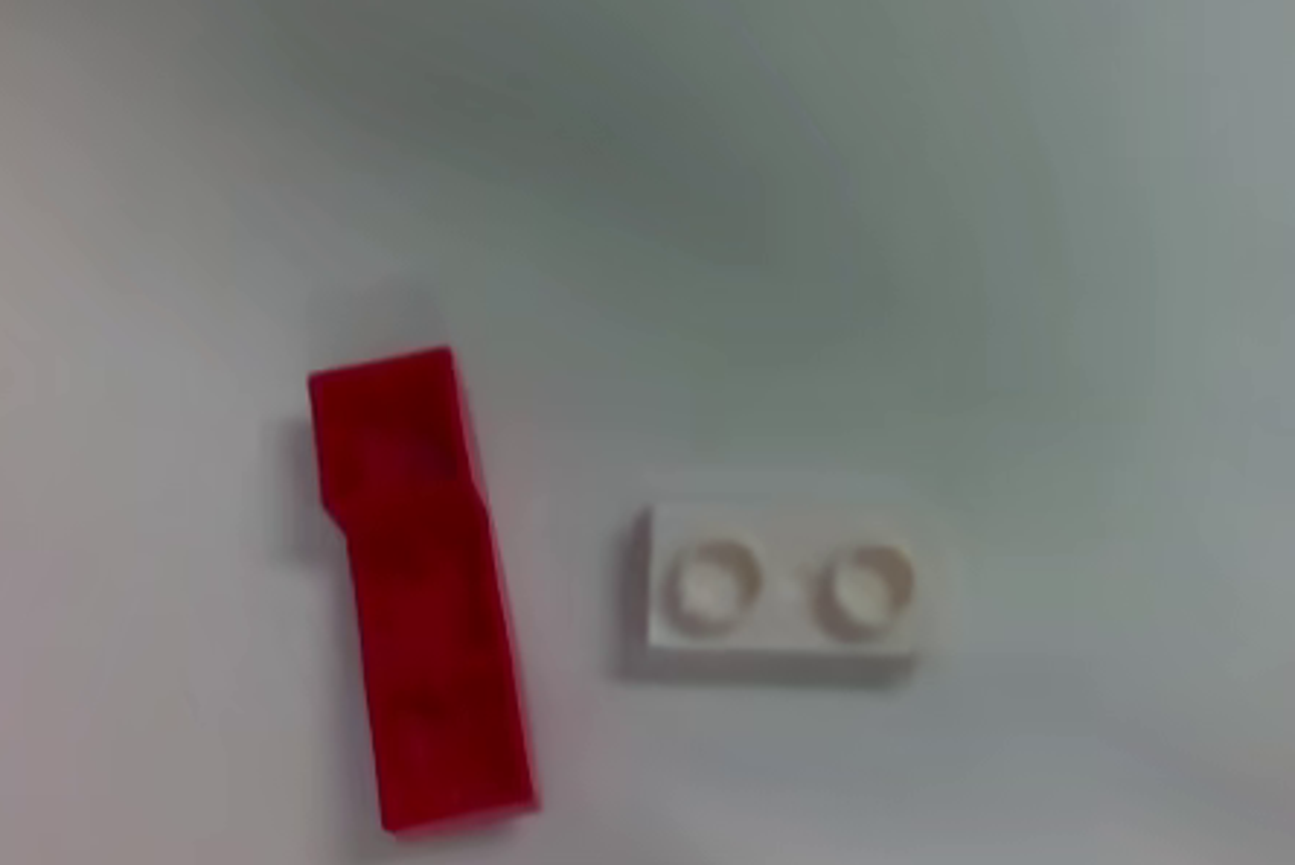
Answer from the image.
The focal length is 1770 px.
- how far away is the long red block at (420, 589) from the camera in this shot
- about 186 millimeters
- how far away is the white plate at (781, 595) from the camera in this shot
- about 183 millimeters
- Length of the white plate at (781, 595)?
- about 30 millimeters
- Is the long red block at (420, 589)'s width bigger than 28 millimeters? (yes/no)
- no
